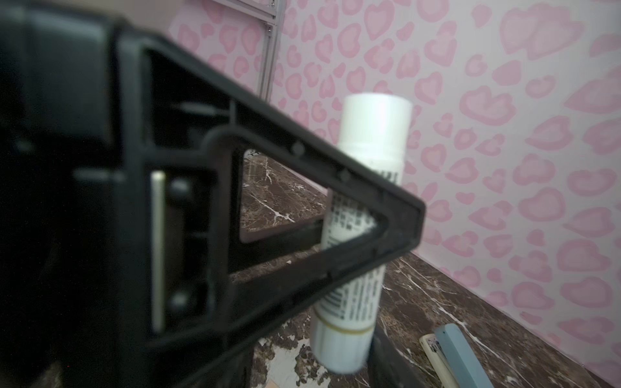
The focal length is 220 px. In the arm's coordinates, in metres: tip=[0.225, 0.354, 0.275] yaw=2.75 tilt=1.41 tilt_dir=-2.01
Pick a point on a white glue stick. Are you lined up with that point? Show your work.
White glue stick: at (374, 133)
Going straight down, the gripper lands at: (306, 318)
Error right in the image ≈ 0.002 m
Error up in the image ≈ 0.018 m
Image right, in the arm's axes = (cos(yaw), sin(yaw)) = (cos(2.75), sin(2.75)) = (-0.924, 0.382)
Image up, in the arm's axes = (-sin(yaw), cos(yaw)) = (-0.382, -0.924)
Move = error right * image right + error up * image up = 0.002 * (-0.924, 0.382) + 0.018 * (-0.382, -0.924) = (-0.009, -0.016) m
Goal = tip + move = (0.225, 0.354) + (-0.009, -0.016) = (0.216, 0.338) m
Length of the move = sqrt((-0.009)^2 + (-0.016)^2) = 0.018 m
Lined up (within 0.02 m)? 0.018 < 0.02, so yes
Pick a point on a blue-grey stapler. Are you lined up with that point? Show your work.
Blue-grey stapler: at (452, 356)
Going straight down, the gripper lands at: (306, 318)
Error right in the image ≈ 0.304 m
Error up in the image ≈ 0.087 m, ignoring height (the point only appears below the landing spot because of the viewpoint)
Image right, in the arm's axes = (cos(yaw), sin(yaw)) = (cos(2.75), sin(2.75)) = (-0.924, 0.382)
Image up, in the arm's axes = (-sin(yaw), cos(yaw)) = (-0.382, -0.924)
Move = error right * image right + error up * image up = 0.304 * (-0.924, 0.382) + 0.087 * (-0.382, -0.924) = (-0.314, 0.036) m
Goal = tip + move = (0.225, 0.354) + (-0.314, 0.036) = (-0.089, 0.390) m
Length of the move = sqrt((-0.314)^2 + 0.036^2) = 0.316 m
Lined up (within 0.02 m)? 0.316 >= 0.02, so no
